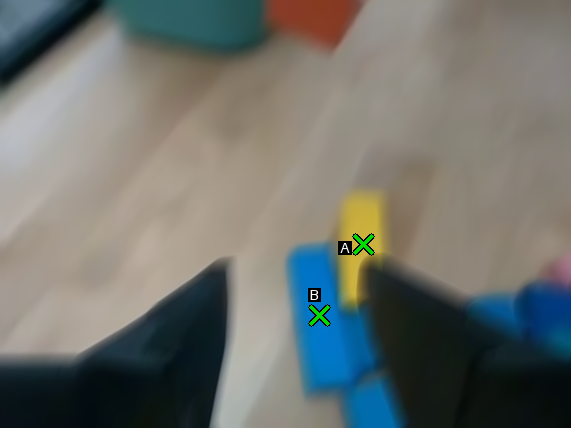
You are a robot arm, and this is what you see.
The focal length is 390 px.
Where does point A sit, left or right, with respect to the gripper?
Right, as far as I can tell.
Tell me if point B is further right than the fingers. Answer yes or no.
Yes.
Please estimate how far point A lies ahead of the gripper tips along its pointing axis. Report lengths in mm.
108 mm ahead.
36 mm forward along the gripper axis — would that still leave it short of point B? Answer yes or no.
Yes.
